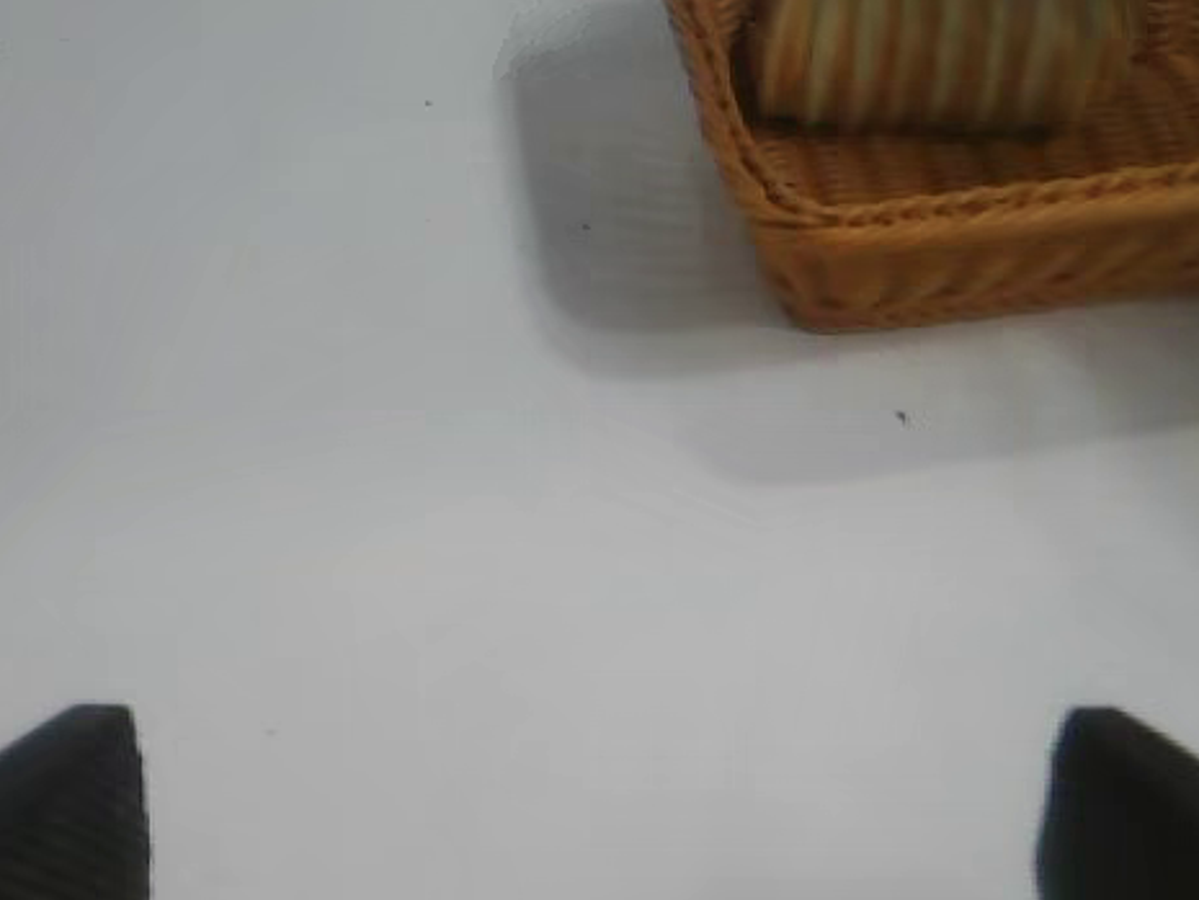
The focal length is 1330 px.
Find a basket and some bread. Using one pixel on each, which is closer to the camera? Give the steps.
Basket: at (1006, 199), depth ≈ 37.8 cm
Bread: at (937, 42), depth ≈ 46.5 cm
Compare the depths: 37.8 < 46.5
Answer: basket
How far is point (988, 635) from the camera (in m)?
0.378
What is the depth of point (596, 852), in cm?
34.1
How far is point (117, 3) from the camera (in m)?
0.562
